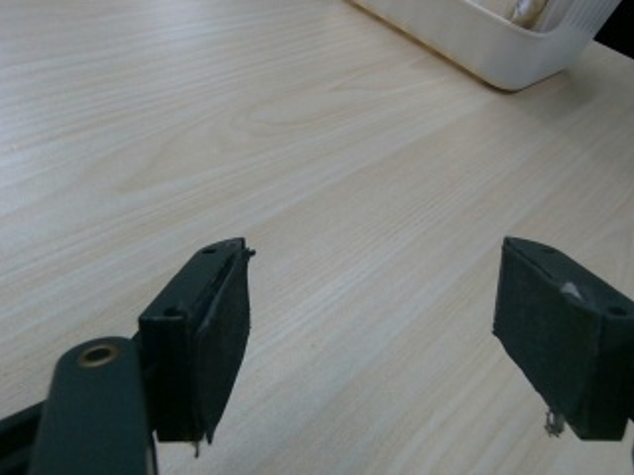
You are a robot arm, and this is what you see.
Question: Any idea how far the spot at pixel (199, 137) is from the white tray @ (506, 44)? [inches] Number only.
Answer: 9.0

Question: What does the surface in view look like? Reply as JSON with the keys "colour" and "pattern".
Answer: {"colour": "light beige", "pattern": "wood grain"}

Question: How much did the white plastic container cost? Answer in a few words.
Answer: Can't tell from the photo.

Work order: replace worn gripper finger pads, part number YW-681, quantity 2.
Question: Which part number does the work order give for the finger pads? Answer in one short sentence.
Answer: The part number is YW-681.

Question: Depth order question: does the white tray @ (506, 44) come after the spot at pixel (199, 137) going away from the camera? Return a boolean.
Answer: True

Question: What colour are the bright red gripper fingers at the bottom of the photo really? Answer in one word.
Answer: Black

